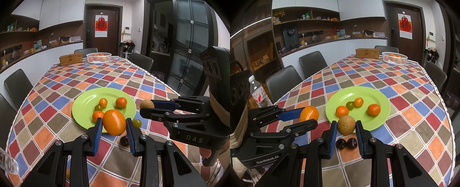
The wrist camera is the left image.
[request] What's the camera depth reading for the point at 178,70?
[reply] About 108.5 centimetres.
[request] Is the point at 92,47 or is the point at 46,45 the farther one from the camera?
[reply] The point at 92,47.
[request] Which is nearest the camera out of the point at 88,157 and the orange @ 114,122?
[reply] The orange @ 114,122.
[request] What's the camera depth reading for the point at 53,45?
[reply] About 135.4 centimetres.
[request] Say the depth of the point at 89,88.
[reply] About 41.9 centimetres.
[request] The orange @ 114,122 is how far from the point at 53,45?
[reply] About 219.8 centimetres.
